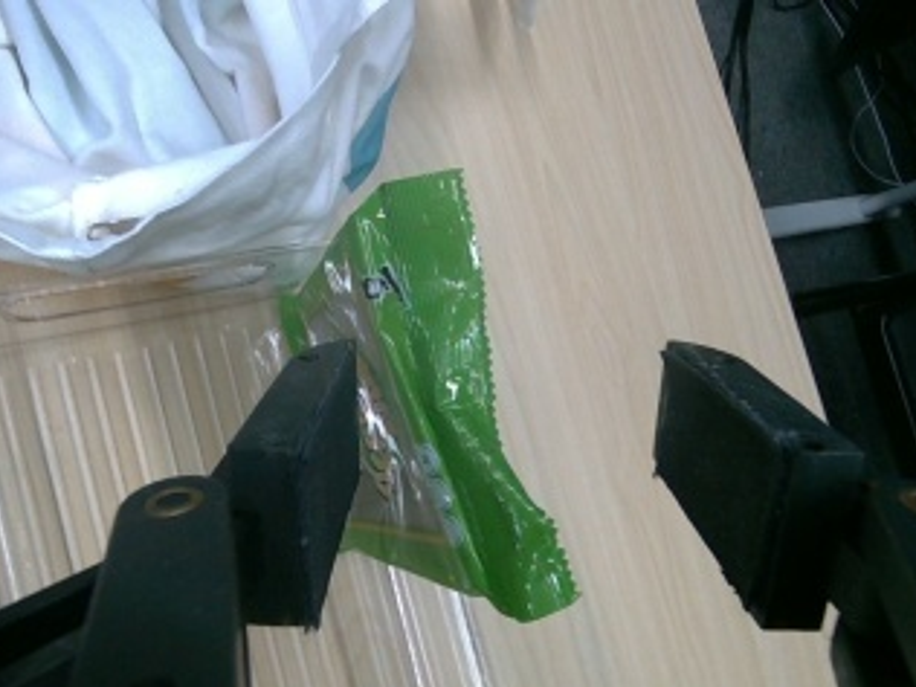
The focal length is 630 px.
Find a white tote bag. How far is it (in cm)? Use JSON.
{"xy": [82, 137], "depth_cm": 24.7}
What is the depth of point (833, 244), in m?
1.449
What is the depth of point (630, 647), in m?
0.338
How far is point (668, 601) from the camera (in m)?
0.353
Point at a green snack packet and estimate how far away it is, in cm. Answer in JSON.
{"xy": [447, 520], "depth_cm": 16.1}
